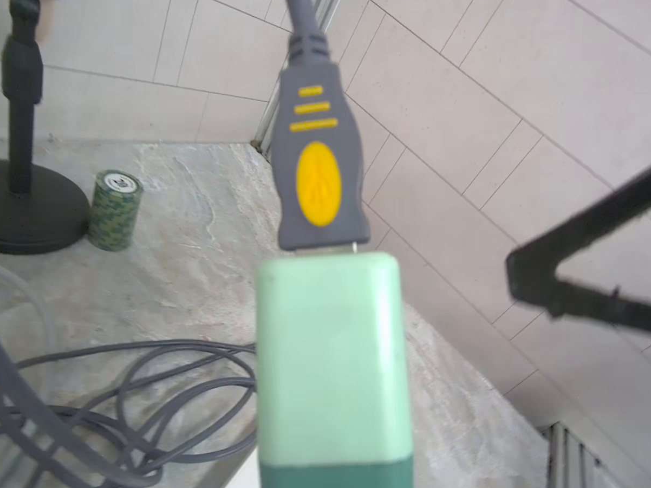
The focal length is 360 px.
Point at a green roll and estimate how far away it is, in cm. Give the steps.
Location: (117, 187)
Edges: (108, 250), (121, 171)
Size in the image = √((121 − 108)² + (250 − 171)²) = 80 px
Real size ≈ 7.4 cm
Depth = focal length × real size / size in the image = 360 × 7.4 / 80 = 33.3 cm
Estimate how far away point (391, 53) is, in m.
0.585
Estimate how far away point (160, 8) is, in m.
0.447
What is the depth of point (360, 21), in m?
0.596
